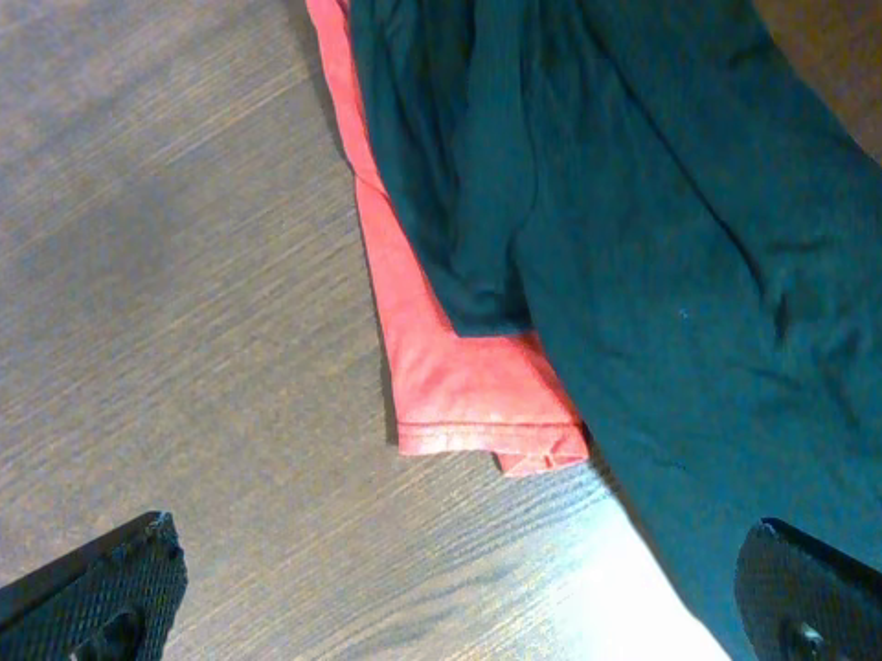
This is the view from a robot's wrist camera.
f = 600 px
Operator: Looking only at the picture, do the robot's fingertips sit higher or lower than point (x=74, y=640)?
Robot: Higher.
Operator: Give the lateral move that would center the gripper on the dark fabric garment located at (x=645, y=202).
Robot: Right: 8.9 centimetres.
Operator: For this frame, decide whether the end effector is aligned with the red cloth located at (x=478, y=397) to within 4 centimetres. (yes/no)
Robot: No.
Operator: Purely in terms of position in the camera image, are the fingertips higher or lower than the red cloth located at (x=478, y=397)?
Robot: Lower.
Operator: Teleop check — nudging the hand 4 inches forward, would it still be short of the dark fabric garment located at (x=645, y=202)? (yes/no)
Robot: Yes.
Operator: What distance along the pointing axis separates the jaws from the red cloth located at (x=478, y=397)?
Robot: 18.6 centimetres.
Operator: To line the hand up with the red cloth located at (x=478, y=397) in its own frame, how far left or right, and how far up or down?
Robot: Right: 0.8 centimetres, down: 8.5 centimetres.
